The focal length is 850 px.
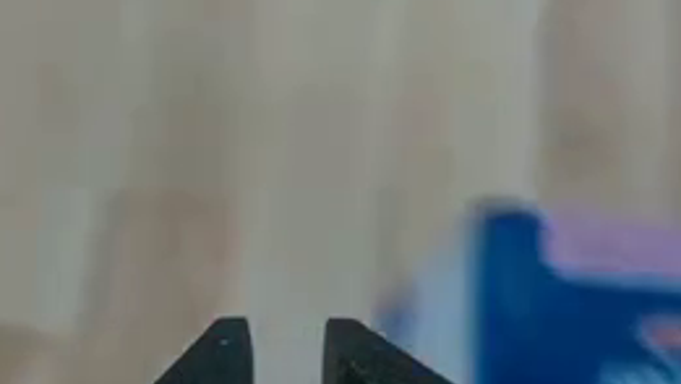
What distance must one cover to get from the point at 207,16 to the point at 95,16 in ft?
0.13

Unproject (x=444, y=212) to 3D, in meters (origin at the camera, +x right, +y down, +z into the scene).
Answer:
(0.032, 0.007, 0.276)

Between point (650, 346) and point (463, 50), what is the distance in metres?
0.17

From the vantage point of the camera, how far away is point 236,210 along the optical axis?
267mm

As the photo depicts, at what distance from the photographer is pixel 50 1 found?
28.3 cm

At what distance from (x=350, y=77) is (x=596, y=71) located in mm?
83

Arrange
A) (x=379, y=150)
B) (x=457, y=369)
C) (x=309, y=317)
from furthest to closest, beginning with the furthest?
(x=379, y=150), (x=309, y=317), (x=457, y=369)

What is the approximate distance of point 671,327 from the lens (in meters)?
0.14

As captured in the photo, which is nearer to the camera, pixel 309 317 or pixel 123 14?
pixel 309 317

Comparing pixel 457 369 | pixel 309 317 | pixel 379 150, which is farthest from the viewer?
pixel 379 150

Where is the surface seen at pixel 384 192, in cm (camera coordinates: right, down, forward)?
(1.3, 0.0, 27.6)

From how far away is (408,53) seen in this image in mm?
294

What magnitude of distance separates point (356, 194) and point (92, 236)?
85 millimetres

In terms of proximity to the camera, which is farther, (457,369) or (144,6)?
(144,6)

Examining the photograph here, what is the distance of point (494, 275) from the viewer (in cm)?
14.2

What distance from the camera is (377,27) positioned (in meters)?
0.30

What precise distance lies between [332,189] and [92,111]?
8.3 centimetres

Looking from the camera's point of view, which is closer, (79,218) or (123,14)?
(79,218)

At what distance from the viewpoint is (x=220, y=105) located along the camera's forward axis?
279 mm

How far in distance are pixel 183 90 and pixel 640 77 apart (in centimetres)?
15.4

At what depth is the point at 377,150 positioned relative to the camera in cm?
28.0

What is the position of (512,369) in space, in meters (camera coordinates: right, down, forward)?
(0.026, 0.028, 0.136)

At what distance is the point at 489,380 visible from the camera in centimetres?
13.7
